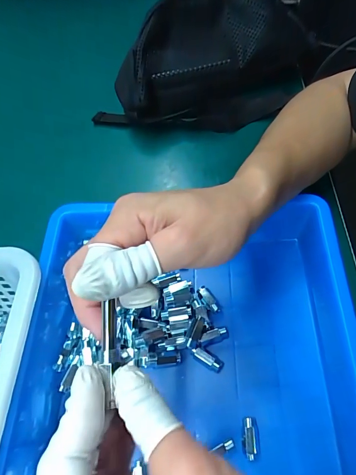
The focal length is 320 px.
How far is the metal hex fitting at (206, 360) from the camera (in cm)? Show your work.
Endpoints: (192, 349), (222, 368)
True size ≈ 3.1 cm
Apparent size = √((222 - 192)² + (368 - 349)²) = 36 px
Distance from the camera = focal length × true size / apparent size = 320 × 3.1 / 36 = 27.6 cm
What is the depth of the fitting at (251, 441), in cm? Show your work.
Endpoints: (249, 416), (250, 461)
True size ≈ 3.4 cm
Apparent size = √((250 - 249)² + (461 - 416)²) = 45 px
Distance from the camera = focal length × true size / apparent size = 320 × 3.4 / 45 = 24.2 cm
